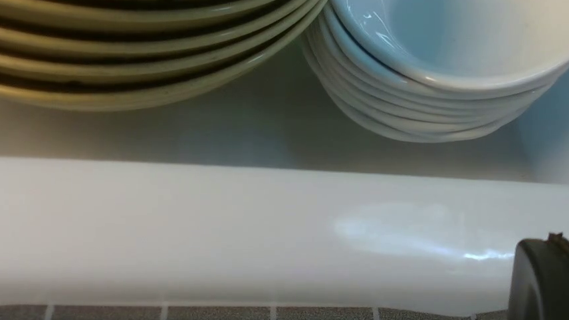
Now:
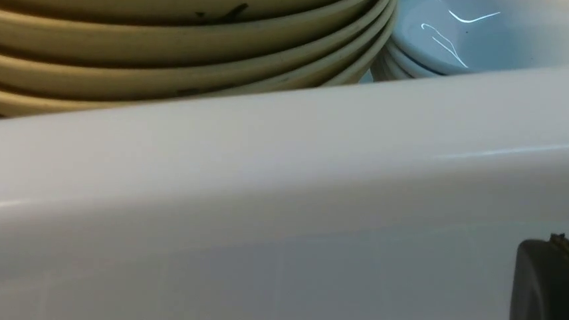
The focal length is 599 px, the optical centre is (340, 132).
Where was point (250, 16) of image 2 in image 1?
[184, 1]
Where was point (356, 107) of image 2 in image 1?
[269, 195]
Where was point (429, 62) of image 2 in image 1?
[361, 39]
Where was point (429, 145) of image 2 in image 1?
[324, 250]
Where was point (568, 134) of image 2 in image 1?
[436, 252]
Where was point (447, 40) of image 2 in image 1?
[382, 3]
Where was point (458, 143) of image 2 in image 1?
[348, 251]
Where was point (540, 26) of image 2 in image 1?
[468, 1]
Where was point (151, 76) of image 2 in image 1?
[77, 50]
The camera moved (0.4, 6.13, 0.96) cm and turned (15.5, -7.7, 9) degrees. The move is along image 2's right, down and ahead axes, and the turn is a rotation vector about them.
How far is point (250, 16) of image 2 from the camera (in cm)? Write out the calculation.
Match in image 1: (184, 1)
Lens distortion: small
Corrected for the turn = (184, 1) rotated by (-15.5, 7.7, -9) degrees = (264, 185)
Parallax in y = 185 - 16 = 169 px
Pixels from centre = 185 - 132 = 53 px
Depth = (focal length * move down - pixels from centre * move ahead) / parallax = (599 * 6.13 - 53 * 0.96) / 169 = (3671.87 - 50.88) / 169 = 3620.99 / 169 = 21.4 cm
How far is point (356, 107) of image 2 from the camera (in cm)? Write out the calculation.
Match in image 1: (269, 195)
Lens distortion: small
Corrected for the turn = (269, 195) rotated by (-15.5, 7.7, -9) degrees = (373, 371)
Parallax in y = 371 - 107 = 264 px
Pixels from centre = 371 - 132 = 239 px
Depth = (focal length * move down - pixels from centre * move ahead) / parallax = (599 * 6.13 - 239 * 0.96) / 264 = (3671.87 - 229.44) / 264 = 3442.43 / 264 = 13.0 cm
